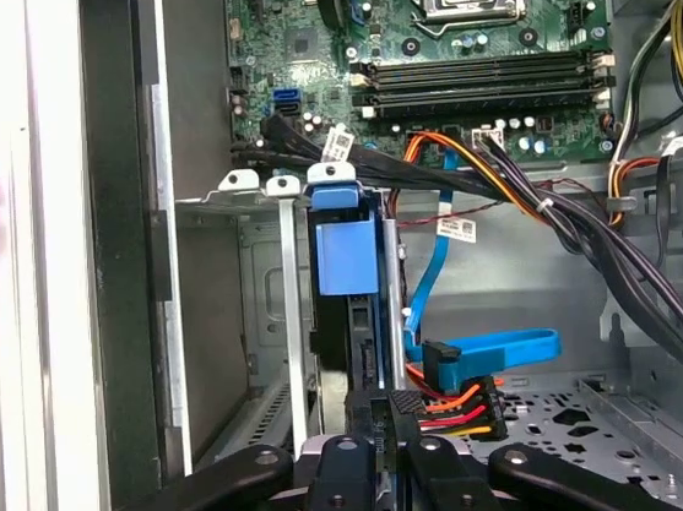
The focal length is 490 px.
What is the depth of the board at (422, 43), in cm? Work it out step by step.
Physical span: about 24.7 cm
Edge pixels: (229, 43), (608, 43)
Apparent span = 608 - 229 = 379 px
Depth = focal length * physical span / apparent span = 490 * 24.7 / 379 = 31.9 cm
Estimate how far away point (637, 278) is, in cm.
21.8
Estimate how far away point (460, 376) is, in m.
0.150
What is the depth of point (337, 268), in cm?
17.8
